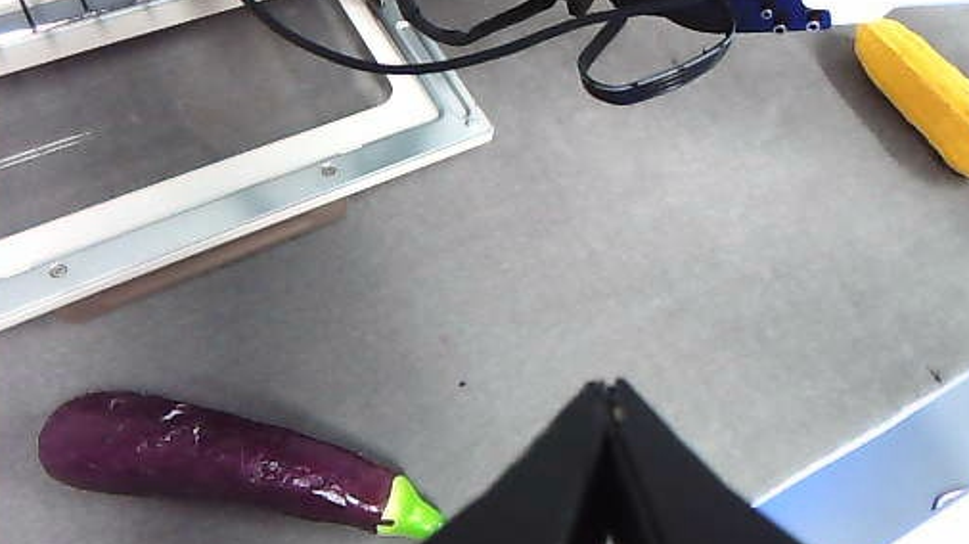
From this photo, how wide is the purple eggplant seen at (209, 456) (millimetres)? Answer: 34
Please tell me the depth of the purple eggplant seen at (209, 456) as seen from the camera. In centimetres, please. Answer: 37.0
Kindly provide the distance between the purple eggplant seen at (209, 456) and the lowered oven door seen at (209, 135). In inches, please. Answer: 7.3
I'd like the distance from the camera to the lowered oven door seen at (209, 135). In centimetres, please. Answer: 47.2
